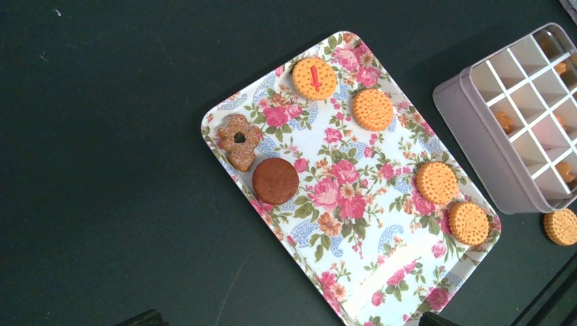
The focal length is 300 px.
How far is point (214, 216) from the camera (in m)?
0.28
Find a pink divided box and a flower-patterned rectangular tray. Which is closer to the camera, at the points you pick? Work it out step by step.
Pink divided box: pixel (514, 84), depth ≈ 35.0 cm
Flower-patterned rectangular tray: pixel (363, 233), depth ≈ 30.5 cm
Comparison: 30.5 < 35.0
Answer: flower-patterned rectangular tray
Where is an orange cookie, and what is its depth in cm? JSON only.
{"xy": [373, 104], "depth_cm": 32.6}
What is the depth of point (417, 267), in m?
0.31
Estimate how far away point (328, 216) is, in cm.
29.9
